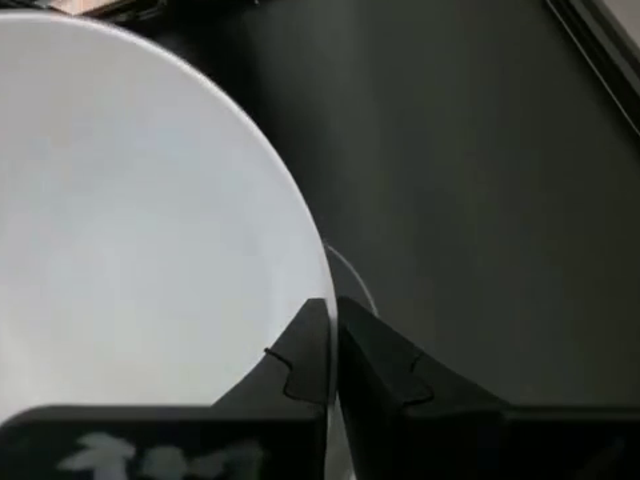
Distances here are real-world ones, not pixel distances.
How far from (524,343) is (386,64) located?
291 mm

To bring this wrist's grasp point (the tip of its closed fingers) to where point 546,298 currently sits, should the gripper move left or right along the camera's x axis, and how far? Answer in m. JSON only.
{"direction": "right", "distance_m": 0.141}

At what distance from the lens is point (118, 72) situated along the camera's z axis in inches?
4.61

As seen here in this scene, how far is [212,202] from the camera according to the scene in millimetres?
135

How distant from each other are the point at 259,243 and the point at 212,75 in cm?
42.0

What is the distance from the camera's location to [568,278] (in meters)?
0.287

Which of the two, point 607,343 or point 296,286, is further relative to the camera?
point 607,343

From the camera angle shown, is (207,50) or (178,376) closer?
(178,376)

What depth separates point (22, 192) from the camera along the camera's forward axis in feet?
0.470

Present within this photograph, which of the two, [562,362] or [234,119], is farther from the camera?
[562,362]

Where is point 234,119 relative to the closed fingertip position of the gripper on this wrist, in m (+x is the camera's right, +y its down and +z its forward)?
(-0.024, -0.051, 0.001)

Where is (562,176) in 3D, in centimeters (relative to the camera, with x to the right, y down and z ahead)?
(17.3, -4.6, 32.3)

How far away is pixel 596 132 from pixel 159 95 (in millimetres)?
333

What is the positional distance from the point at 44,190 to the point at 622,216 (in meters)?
0.333

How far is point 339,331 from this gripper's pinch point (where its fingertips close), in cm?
2.1

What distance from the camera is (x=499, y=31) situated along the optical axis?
41.3cm

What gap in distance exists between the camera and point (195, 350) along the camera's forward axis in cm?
15.0

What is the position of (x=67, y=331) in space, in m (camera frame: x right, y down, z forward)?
(-0.095, 0.034, 0.154)

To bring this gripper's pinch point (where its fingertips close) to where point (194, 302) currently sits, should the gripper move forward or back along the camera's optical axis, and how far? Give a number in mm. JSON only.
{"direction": "forward", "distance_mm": 39}

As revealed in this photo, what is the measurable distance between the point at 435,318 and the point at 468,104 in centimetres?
19.6

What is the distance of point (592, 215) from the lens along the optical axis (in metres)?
0.303

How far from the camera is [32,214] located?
0.481 ft

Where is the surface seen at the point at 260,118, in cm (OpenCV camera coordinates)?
(-6.1, -12.4, 43.4)

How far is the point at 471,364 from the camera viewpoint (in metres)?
0.275

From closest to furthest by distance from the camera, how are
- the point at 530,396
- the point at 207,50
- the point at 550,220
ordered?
the point at 530,396, the point at 550,220, the point at 207,50

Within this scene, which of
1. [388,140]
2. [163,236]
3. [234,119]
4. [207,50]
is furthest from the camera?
[207,50]

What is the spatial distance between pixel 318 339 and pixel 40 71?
0.113 metres
